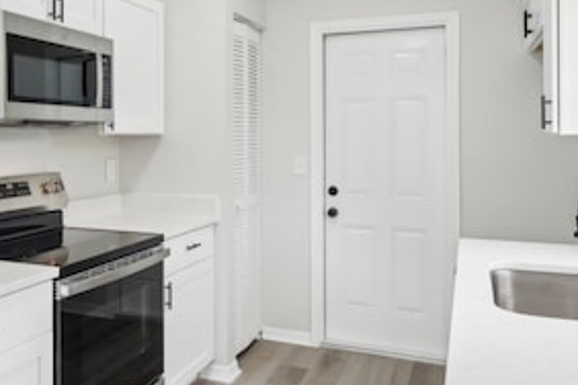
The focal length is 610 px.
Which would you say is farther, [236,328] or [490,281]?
[236,328]

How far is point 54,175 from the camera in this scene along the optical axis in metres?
2.84

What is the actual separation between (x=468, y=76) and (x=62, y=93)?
2423 mm

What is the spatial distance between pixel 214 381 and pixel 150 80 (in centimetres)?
174

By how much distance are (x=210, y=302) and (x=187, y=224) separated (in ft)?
1.67

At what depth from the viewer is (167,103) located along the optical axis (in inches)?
136

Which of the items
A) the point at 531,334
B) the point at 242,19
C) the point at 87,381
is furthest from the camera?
the point at 242,19

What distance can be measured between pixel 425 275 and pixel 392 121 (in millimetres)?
982

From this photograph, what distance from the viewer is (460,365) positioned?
1366 mm

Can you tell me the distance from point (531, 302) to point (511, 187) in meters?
1.39

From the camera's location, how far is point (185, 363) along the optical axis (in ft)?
10.2

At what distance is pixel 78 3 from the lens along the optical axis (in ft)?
8.61

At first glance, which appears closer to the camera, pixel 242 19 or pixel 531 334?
pixel 531 334

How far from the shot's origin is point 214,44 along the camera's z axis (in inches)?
132

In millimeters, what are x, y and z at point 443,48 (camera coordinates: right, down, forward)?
(918, -893, 3834)

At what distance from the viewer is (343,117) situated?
403cm

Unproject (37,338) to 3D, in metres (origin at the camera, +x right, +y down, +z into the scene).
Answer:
(-0.85, 0.49, 1.98)

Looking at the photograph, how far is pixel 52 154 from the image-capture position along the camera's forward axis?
2923 millimetres

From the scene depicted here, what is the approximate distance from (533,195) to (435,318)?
0.94 m

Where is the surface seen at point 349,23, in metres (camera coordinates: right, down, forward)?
(0.37, -1.09, 3.92)

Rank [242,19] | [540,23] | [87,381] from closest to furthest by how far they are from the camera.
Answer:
[87,381]
[540,23]
[242,19]

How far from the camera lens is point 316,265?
13.5ft

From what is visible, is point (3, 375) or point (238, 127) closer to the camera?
point (3, 375)
